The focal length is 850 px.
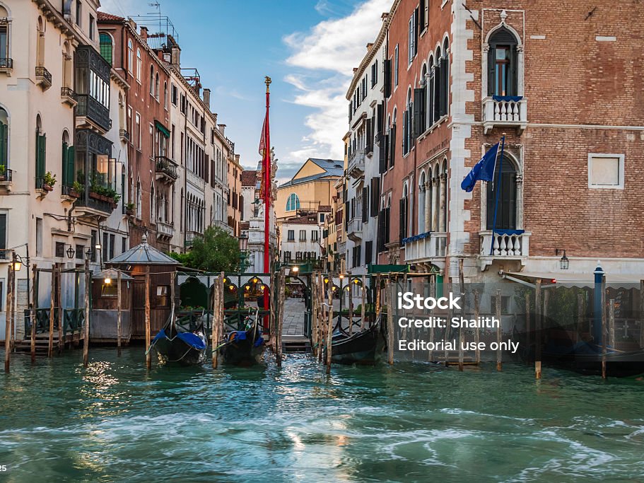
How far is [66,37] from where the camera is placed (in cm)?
2353

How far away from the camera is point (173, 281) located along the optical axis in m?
19.2

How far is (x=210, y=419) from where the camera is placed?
523 inches

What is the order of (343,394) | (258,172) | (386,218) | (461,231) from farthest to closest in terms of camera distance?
(258,172) → (386,218) → (461,231) → (343,394)

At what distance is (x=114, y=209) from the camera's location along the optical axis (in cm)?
2793

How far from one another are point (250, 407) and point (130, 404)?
81.0 inches

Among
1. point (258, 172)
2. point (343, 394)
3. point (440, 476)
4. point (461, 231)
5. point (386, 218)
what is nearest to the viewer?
point (440, 476)

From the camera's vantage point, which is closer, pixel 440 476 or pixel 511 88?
pixel 440 476

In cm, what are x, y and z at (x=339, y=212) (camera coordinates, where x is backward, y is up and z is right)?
(-4919, 168, 102)

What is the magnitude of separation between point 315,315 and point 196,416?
691 cm

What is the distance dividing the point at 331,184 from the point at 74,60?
5514 centimetres

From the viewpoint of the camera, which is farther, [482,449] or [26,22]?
[26,22]

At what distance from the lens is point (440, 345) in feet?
58.3

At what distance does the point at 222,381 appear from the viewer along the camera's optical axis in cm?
1722

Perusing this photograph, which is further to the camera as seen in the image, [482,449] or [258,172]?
[258,172]

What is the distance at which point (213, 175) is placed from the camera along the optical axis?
4715 cm

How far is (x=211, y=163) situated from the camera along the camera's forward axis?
4668cm

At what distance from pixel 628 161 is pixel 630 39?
2.69 meters

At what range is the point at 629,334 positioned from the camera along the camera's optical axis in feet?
56.4

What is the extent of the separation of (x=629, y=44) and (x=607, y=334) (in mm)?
6626

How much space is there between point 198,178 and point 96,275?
20.2 meters

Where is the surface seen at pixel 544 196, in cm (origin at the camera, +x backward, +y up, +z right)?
(-1870, 99, 489)

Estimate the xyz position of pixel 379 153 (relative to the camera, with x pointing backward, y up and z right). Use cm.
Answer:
(-2975, 307, 203)
